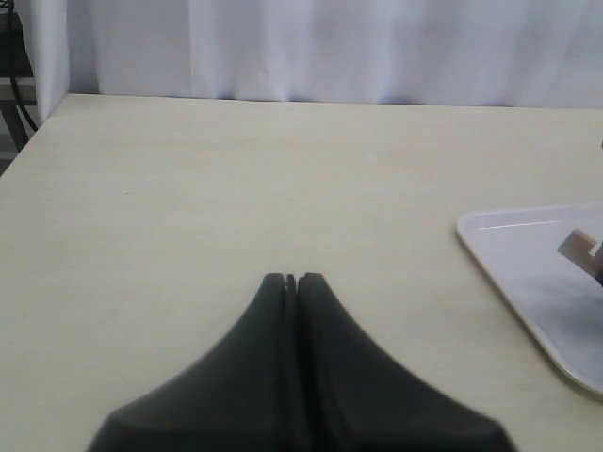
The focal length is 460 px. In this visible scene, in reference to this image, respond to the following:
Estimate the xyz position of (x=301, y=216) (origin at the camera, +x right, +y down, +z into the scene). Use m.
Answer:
(0.002, 0.011, 0.447)

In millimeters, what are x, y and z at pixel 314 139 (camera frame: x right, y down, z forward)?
(18, -82, 584)

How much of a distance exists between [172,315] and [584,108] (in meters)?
0.67

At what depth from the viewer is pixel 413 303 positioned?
358mm

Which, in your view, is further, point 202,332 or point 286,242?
point 286,242

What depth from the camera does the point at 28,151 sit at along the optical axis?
1.741 feet

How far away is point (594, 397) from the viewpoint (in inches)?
11.44

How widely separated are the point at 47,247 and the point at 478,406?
1.177 ft

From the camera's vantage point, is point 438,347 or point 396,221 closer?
point 438,347

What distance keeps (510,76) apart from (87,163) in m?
0.58

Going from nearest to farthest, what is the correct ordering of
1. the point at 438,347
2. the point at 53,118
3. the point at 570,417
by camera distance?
the point at 570,417 < the point at 438,347 < the point at 53,118

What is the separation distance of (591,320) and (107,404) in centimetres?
33.9

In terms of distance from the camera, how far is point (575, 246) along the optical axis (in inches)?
12.32

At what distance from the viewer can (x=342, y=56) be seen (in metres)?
0.65

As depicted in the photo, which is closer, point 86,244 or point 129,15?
point 86,244

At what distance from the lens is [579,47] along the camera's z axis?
647mm

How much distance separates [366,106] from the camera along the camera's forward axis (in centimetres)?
67.6

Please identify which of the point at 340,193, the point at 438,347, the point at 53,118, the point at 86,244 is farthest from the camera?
the point at 53,118

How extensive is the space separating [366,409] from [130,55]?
66.3cm

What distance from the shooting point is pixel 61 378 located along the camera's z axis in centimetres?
29.8

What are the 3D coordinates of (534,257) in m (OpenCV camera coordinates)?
(0.204, 0.046, 0.407)

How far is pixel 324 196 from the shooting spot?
0.48 metres

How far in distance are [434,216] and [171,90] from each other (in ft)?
1.36
